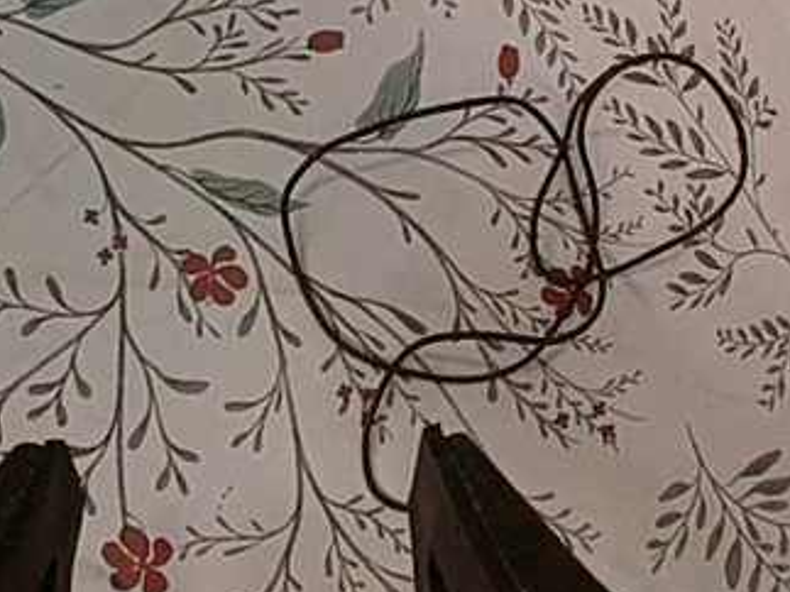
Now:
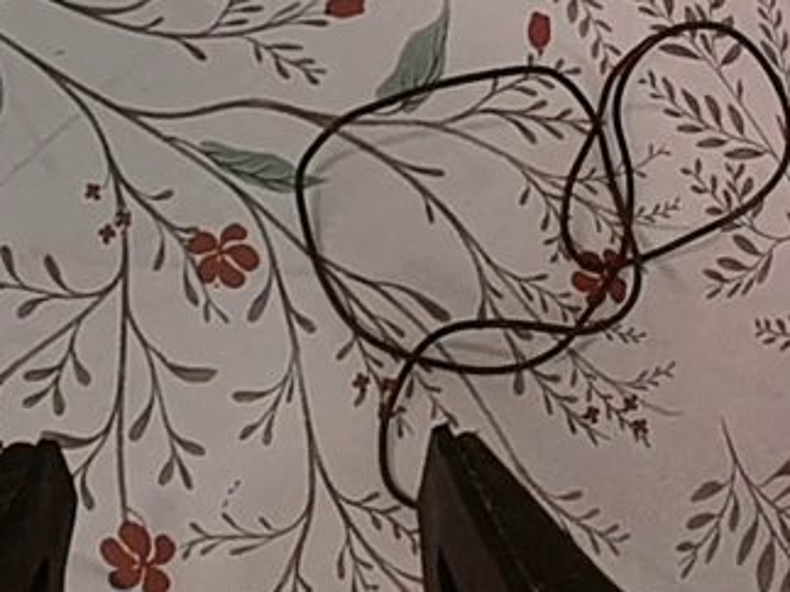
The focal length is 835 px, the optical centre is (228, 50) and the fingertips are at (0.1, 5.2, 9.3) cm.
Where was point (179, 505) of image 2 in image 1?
[176, 509]
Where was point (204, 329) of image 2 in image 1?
[197, 344]
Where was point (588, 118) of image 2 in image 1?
[554, 143]
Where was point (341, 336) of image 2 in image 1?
[325, 349]
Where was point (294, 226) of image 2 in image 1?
[280, 247]
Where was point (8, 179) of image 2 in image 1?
[11, 206]
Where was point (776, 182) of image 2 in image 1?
[735, 199]
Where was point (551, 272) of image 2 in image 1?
[522, 288]
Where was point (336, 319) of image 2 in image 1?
[320, 333]
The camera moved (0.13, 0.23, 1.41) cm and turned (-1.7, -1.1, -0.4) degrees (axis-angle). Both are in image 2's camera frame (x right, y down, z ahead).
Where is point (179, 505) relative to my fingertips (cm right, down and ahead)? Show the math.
In image 1: (176, 509)
Lens distortion: too large to triangulate
Depth ≈ 17.0 cm
Right of the camera ≈ -1.1 cm
Down from the camera ≈ 10.3 cm
Offset = (right, down, depth) - fingertips = (-1.1, 10.3, 17.0) - (0.1, 5.2, 9.3) = (-1.2, 5.1, 7.7) cm
Would the fingertips close on that exact spot? no
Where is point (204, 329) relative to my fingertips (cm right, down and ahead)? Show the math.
In image 1: (197, 344)
Lens distortion: too large to triangulate
Depth ≈ 18.4 cm
Right of the camera ≈ -0.6 cm
Down from the camera ≈ 6.4 cm
Offset = (right, down, depth) - fingertips = (-0.6, 6.4, 18.4) - (0.1, 5.2, 9.3) = (-0.7, 1.2, 9.1) cm
Would the fingertips close on that exact spot? no
